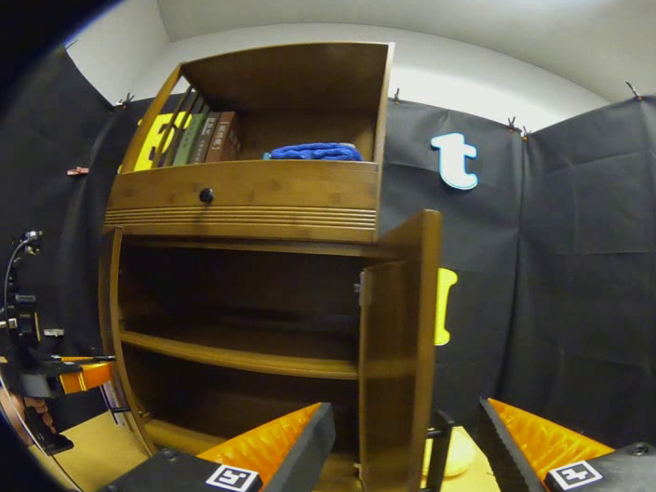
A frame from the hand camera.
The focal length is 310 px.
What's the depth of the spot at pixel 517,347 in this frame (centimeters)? 91.9 cm, roughly.
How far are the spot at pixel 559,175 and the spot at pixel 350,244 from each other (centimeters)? 99.8 cm or so.
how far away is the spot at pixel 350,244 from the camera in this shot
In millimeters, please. It's roughly 462 mm from the lens.
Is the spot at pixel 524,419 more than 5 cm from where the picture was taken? Yes.
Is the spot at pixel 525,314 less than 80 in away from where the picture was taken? Yes.
